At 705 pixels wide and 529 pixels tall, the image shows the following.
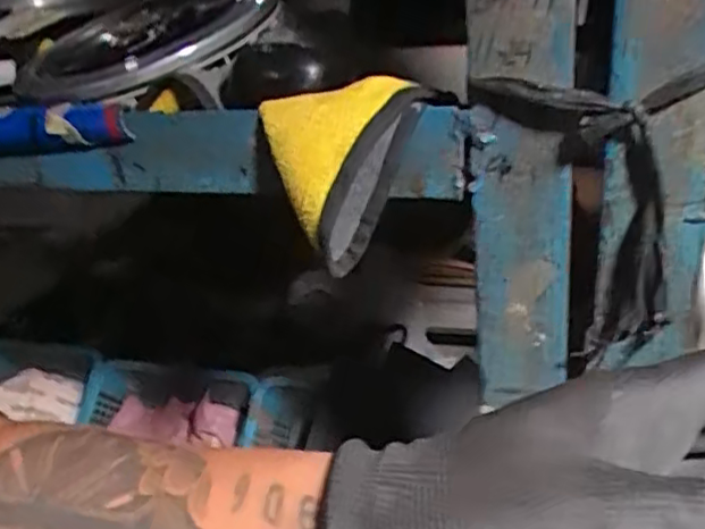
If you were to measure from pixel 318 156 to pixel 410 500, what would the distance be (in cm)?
17.4

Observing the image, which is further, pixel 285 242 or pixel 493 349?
pixel 285 242

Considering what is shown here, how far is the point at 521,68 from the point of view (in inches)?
11.97

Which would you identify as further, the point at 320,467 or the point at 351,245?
the point at 351,245

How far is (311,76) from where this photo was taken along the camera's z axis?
1.183 ft

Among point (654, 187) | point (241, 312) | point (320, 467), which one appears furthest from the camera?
point (241, 312)

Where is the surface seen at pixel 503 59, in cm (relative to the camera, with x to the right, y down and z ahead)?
(6.6, -9.0, 31.1)

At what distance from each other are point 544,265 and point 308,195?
0.121 meters

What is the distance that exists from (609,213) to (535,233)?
3.5 cm

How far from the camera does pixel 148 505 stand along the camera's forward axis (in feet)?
0.873

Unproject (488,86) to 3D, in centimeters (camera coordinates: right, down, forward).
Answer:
(6.1, -7.9, 31.6)

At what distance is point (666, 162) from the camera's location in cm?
29.8

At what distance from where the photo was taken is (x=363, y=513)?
8.44 inches

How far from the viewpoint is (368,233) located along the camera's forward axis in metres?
0.348

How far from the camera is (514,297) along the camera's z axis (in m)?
0.361

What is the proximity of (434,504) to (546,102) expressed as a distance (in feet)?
0.591

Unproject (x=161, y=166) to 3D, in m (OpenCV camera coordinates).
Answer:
(-0.103, -0.053, 0.386)

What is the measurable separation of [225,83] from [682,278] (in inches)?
9.78

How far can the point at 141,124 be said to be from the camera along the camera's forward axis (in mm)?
381

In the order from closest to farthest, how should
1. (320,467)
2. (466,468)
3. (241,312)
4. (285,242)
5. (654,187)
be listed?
(466,468) → (320,467) → (654,187) → (285,242) → (241,312)

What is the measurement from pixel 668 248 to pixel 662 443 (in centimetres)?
13.1

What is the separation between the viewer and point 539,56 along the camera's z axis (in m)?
0.285

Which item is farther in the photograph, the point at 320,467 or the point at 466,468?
the point at 320,467
